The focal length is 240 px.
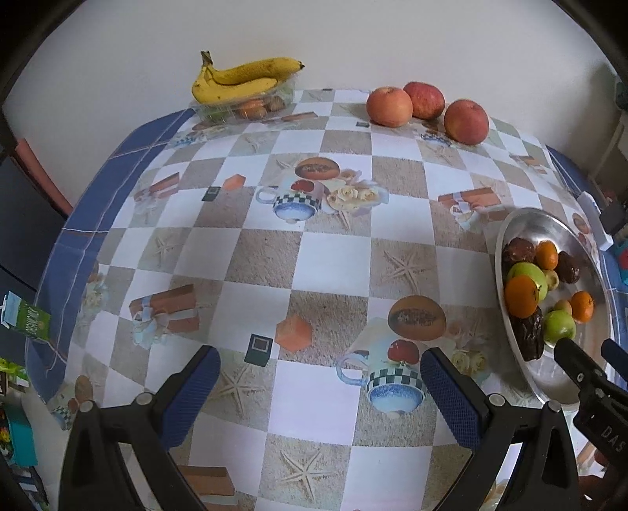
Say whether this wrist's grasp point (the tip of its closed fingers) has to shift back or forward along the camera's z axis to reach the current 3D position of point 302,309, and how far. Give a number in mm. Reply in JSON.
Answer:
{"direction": "forward", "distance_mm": 68}

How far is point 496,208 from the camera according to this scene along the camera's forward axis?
22.9 centimetres

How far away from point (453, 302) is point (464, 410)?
0.481 feet

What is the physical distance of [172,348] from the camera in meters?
0.188

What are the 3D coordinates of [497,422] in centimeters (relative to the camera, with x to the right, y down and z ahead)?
(5.6, 4.6, 4.9)

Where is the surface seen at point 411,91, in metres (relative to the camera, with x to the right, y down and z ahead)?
(0.153, -0.303, 0.288)

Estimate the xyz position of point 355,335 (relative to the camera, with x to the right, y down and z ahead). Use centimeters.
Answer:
(2.9, 4.7, 18.6)

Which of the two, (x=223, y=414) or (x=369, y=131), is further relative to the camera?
(x=369, y=131)

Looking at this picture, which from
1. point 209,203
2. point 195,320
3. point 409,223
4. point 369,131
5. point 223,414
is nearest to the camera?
point 223,414

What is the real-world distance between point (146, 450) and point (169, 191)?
337 mm

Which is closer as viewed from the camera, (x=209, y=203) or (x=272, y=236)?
(x=272, y=236)

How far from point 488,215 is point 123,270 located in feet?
1.476

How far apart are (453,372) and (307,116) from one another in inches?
15.62

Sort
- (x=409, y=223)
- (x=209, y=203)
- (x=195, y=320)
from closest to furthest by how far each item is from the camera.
(x=195, y=320) → (x=409, y=223) → (x=209, y=203)

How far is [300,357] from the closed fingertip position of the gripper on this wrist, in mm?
59

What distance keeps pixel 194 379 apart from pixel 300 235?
0.175 meters

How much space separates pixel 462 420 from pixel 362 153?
0.293m

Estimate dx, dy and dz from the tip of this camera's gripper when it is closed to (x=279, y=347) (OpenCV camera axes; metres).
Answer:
(-0.031, 0.022, 0.055)

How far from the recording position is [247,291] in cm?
20.9

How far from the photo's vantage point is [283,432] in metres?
0.156

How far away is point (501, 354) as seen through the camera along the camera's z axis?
0.541 ft

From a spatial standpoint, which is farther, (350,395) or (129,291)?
(129,291)

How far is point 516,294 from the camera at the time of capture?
14.5cm

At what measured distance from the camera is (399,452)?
0.465 feet

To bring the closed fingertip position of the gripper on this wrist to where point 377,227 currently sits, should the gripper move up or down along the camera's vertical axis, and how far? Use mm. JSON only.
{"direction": "up", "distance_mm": 83}

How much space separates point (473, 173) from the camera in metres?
0.250

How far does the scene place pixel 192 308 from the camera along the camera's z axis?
8.06 inches
